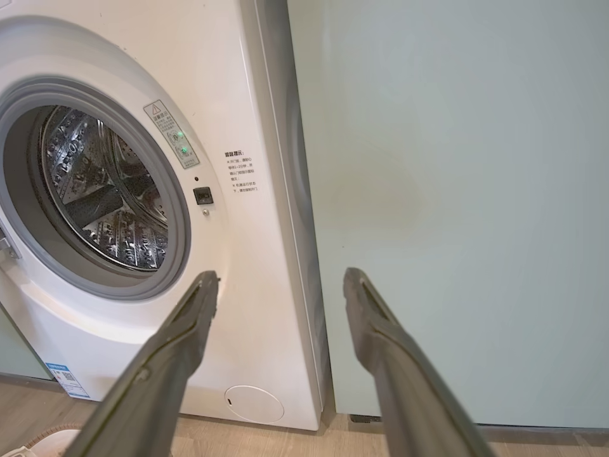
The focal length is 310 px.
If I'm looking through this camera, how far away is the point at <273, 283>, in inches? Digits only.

15.9

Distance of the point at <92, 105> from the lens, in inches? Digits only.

13.5

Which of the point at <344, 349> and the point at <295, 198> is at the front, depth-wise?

point at <295, 198>

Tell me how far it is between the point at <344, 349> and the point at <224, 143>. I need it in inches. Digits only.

12.7

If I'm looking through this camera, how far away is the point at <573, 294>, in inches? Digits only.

14.4

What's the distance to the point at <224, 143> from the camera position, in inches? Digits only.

12.8

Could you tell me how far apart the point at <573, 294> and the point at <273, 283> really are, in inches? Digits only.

13.7

